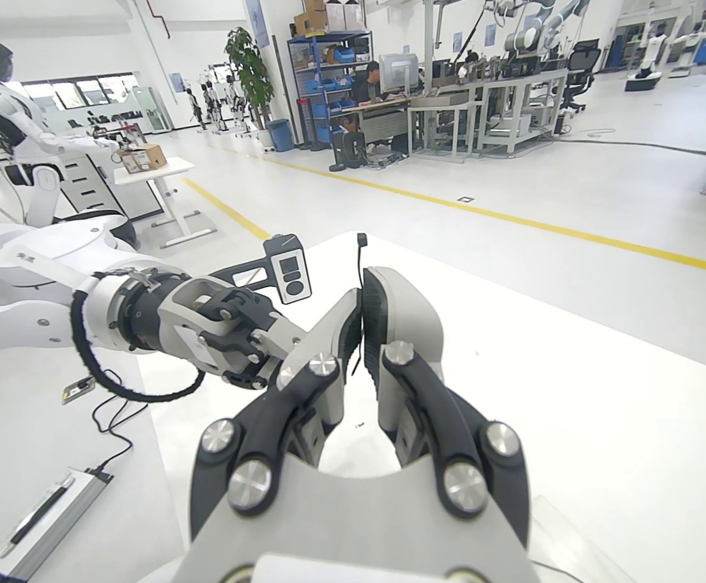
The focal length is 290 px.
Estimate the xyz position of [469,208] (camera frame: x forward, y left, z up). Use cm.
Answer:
(241.8, -101.6, 72.3)

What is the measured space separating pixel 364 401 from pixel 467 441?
1.169 feet

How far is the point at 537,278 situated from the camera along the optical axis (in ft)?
5.278

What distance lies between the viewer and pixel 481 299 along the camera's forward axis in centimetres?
52.6

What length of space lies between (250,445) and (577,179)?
347.1 centimetres

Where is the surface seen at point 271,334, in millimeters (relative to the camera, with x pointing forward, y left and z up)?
(187, 52, -28)

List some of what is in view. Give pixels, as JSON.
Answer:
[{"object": "clear plastic bag", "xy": [600, 582]}, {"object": "black zip tie", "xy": [363, 240]}]

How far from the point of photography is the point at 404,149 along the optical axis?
4118mm

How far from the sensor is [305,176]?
12.510 ft

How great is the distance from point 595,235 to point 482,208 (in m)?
0.828

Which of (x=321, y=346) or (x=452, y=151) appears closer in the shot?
(x=321, y=346)

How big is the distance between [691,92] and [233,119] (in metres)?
8.022

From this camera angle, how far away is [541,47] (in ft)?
10.159

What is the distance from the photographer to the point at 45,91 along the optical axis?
4829mm

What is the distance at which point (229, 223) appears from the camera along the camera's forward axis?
2.812 meters

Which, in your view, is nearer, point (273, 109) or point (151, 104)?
point (273, 109)

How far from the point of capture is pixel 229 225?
2767 mm

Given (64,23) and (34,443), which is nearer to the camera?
(34,443)
